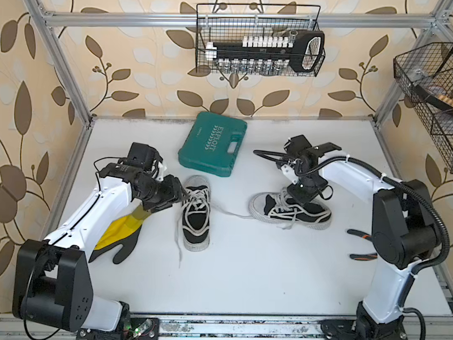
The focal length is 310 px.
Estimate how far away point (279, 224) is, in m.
0.929
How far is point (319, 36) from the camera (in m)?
0.820
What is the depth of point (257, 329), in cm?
77.0
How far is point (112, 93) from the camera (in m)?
1.177
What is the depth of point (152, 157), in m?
0.724
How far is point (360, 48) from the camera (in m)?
1.028
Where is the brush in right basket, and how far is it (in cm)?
(437, 96), 76.2 cm
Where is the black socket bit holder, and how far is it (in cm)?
(301, 51), 85.6 cm
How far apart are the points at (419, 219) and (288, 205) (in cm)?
40.3
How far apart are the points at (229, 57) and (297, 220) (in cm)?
51.2
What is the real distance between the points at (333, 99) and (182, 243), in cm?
78.9
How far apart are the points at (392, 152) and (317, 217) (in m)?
0.524
